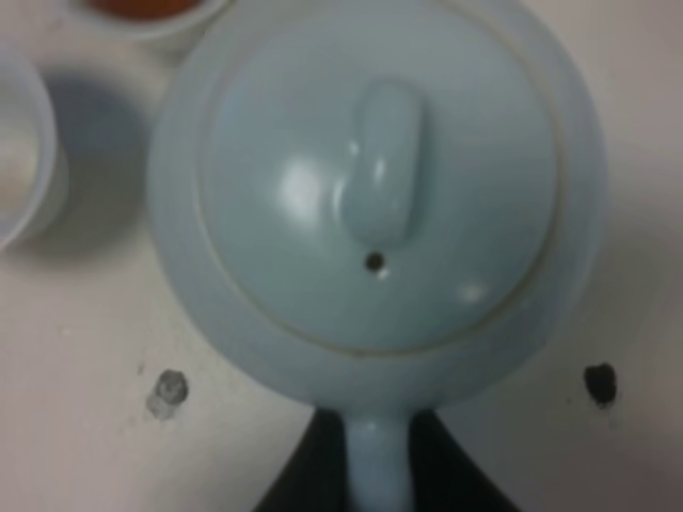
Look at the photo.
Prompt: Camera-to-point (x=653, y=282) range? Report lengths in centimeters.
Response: 18.2cm

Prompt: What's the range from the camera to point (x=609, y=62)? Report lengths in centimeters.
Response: 19.1cm

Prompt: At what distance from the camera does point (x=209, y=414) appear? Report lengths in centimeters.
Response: 18.0cm

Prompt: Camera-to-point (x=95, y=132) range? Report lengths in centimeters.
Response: 19.0cm

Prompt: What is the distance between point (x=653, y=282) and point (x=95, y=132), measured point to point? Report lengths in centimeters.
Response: 16.6cm

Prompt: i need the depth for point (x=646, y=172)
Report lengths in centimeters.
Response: 18.7cm

